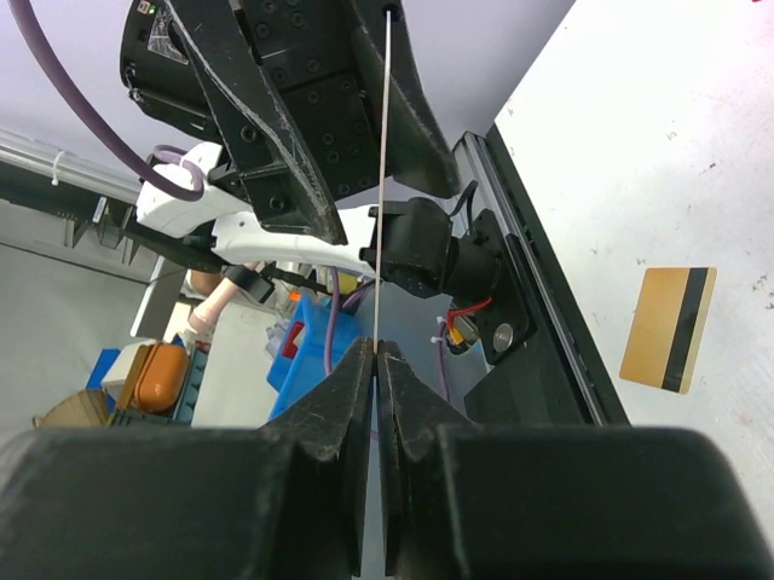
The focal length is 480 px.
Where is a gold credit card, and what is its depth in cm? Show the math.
Location: (673, 305)
Edges: (653, 385), (682, 268)
Span in pixels = sqrt((682 - 653)^2 + (385 - 268)^2) = 121 px
Real span: about 8.4 cm
Depth = focal length * real span / span in pixels = 480 * 8.4 / 121 = 33.3 cm
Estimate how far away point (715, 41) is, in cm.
35.9
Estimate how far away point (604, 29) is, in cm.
49.0
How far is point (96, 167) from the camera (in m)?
0.77
